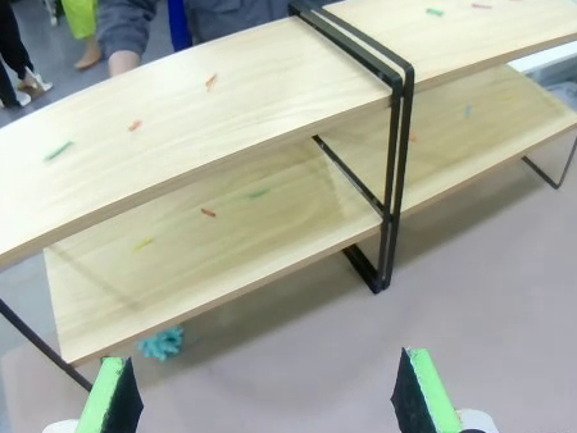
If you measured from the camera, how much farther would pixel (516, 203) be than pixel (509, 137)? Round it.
around 13 cm
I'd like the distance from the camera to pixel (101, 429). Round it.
around 10 cm
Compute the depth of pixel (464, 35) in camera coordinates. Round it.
around 47 cm
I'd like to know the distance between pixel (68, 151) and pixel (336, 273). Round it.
around 43 cm
